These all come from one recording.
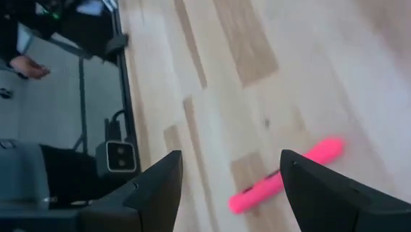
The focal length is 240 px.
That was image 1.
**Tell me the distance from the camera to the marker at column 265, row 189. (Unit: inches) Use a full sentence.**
From where the picture was taken, the marker at column 265, row 189 is about 8.8 inches away.

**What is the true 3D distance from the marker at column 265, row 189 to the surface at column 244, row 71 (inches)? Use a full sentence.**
A string stretched from the marker at column 265, row 189 to the surface at column 244, row 71 would measure 5.3 inches.

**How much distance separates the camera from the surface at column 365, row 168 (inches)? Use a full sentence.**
The depth at the surface at column 365, row 168 is 7.7 inches.

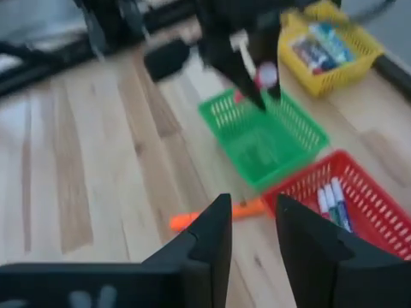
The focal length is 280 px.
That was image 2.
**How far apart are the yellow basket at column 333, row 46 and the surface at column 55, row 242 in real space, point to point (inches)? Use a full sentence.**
The yellow basket at column 333, row 46 and the surface at column 55, row 242 sit about 20.0 inches from each other.

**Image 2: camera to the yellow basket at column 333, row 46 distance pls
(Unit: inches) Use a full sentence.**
The camera is separated from the yellow basket at column 333, row 46 by 16.7 inches.

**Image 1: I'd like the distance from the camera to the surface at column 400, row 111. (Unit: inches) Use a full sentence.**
The range from the camera to the surface at column 400, row 111 is 7.5 inches.

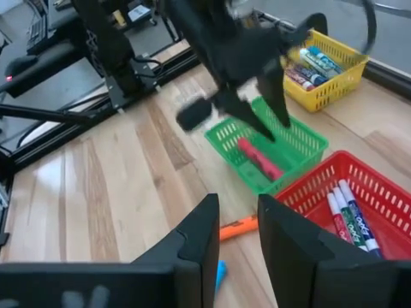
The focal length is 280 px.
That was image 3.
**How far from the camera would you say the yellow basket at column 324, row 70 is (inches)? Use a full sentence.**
The distance between the lens and the yellow basket at column 324, row 70 is 18.3 inches.

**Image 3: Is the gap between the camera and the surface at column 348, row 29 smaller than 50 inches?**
No.

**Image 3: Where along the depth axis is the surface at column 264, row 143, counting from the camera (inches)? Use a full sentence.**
The z-distance from the camera to the surface at column 264, row 143 is 17.7 inches.

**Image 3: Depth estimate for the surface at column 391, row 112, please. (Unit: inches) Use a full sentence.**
Measured from the camera, the surface at column 391, row 112 is 15.7 inches away.

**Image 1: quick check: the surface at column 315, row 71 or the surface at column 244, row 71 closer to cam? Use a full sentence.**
Of the surface at column 315, row 71 and the surface at column 244, row 71, the camera is closer to the surface at column 315, row 71.

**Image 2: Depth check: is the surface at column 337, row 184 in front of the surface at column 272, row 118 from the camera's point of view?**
Yes.

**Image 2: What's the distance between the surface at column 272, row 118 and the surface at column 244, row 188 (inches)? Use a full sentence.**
distance from the surface at column 272, row 118 to the surface at column 244, row 188 is roughly 4.7 inches

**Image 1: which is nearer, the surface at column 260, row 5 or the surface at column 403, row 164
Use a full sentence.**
Of the surface at column 403, row 164 and the surface at column 260, row 5, the one nearer the lens is the surface at column 403, row 164.

